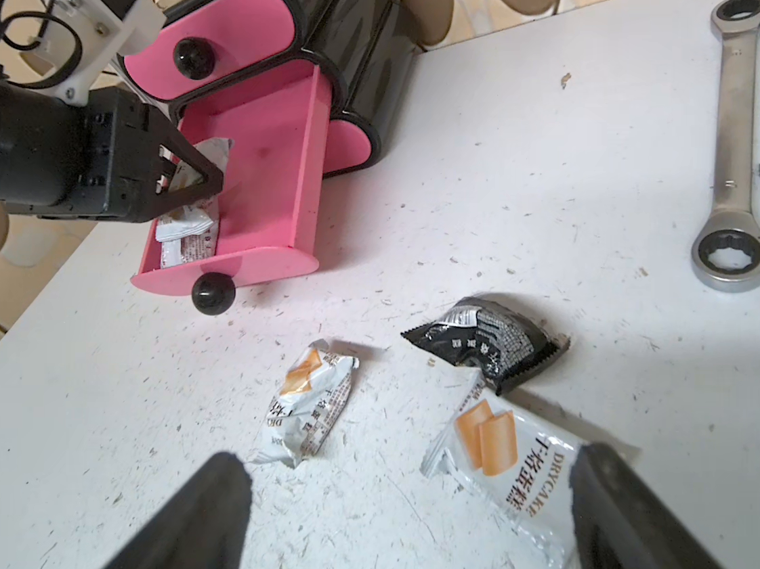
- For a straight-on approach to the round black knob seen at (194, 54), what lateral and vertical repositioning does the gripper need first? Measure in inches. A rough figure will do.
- left 7 inches and up 1 inch
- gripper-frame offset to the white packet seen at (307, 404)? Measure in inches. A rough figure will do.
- left 2 inches, down 5 inches and forward 6 inches
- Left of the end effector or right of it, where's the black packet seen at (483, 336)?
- right
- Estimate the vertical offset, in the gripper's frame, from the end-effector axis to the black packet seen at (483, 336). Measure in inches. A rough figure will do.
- down 3 inches
